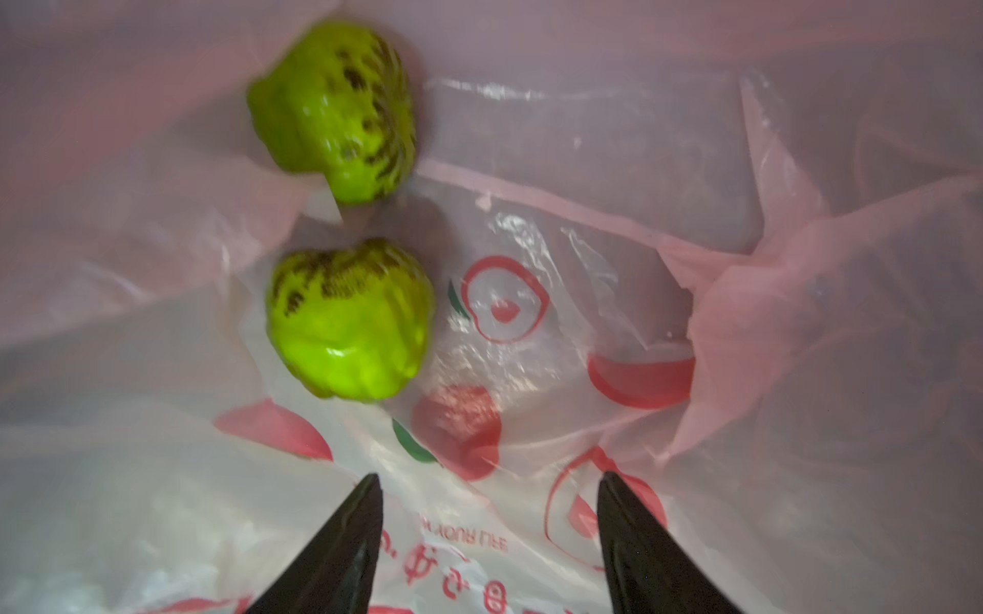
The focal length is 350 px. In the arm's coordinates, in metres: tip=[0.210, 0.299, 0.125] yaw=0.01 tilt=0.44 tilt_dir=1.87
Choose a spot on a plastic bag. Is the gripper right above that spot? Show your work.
Plastic bag: pixel (622, 129)
Where the gripper would land: (507, 378)
Gap right in the picture ≈ 0.064 m
Gap up in the picture ≈ 0.132 m
Picture right, in the arm's axes = (cos(yaw), sin(yaw)) = (cos(0.01), sin(0.01)) = (1.000, 0.010)
Picture up, in the arm's axes = (-sin(yaw), cos(yaw)) = (-0.010, 1.000)
Move = gap right * picture right + gap up * picture up = 0.064 * (1.000, 0.010) + 0.132 * (-0.010, 1.000) = (0.063, 0.133) m
New position = tip + move = (0.210, 0.299) + (0.063, 0.133) = (0.273, 0.432) m
Length of the move = sqrt(0.063^2 + 0.133^2) = 0.147 m
Lined up (within 0.02 m)? 0.147 >= 0.02, so no
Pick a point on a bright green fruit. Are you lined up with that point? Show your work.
Bright green fruit: pixel (333, 103)
Where the gripper would land: (507, 378)
Gap right in the picture ≈ -0.067 m
Gap up in the picture ≈ 0.123 m
Picture right, in the arm's axes = (cos(yaw), sin(yaw)) = (cos(0.01), sin(0.01)) = (1.000, 0.010)
Picture up, in the arm's axes = (-sin(yaw), cos(yaw)) = (-0.010, 1.000)
Move = gap right * picture right + gap up * picture up = -0.067 * (1.000, 0.010) + 0.123 * (-0.010, 1.000) = (-0.068, 0.122) m
New position = tip + move = (0.210, 0.299) + (-0.068, 0.122) = (0.142, 0.421) m
Length of the move = sqrt((-0.068)^2 + 0.122^2) = 0.140 m
Lined up (within 0.02 m)? 0.140 >= 0.02, so no
